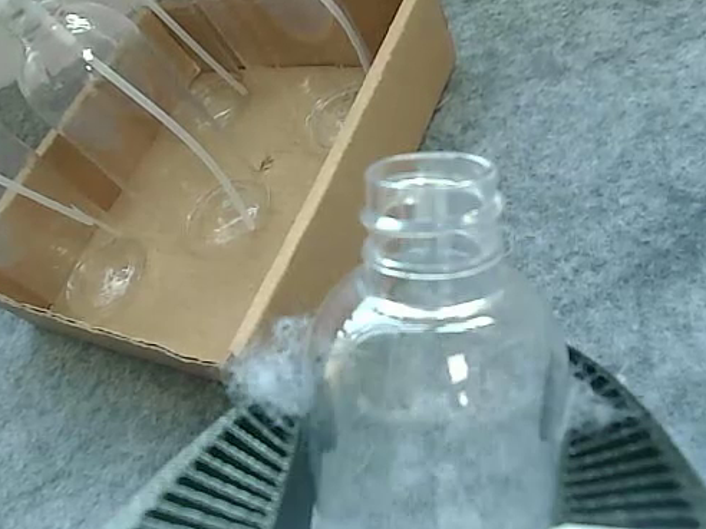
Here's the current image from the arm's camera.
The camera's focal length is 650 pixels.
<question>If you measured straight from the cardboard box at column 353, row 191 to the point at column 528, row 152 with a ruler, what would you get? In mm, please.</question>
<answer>Estimated: 61mm.</answer>
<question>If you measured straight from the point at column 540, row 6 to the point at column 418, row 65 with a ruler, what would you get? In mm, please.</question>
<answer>Estimated: 62mm.</answer>
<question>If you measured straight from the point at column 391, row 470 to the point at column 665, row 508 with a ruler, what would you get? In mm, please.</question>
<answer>Estimated: 41mm.</answer>
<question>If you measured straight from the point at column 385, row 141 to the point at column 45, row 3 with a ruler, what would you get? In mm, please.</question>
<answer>Estimated: 107mm.</answer>
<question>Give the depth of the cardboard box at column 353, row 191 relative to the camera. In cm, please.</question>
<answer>Approximately 20.5cm.</answer>
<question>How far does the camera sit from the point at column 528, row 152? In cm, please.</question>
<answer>Looks like 21.5cm.</answer>
